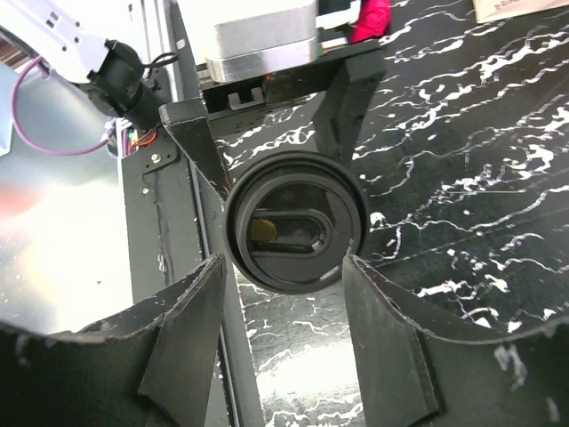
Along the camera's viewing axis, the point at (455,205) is 15.5 in out.
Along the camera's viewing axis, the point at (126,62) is 18.4 in out.
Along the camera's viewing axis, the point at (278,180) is 7.3 in out.
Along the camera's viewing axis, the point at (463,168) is 15.8 in out.
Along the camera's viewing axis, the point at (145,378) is 2.6 in out.
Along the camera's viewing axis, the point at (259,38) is 4.7 in out.
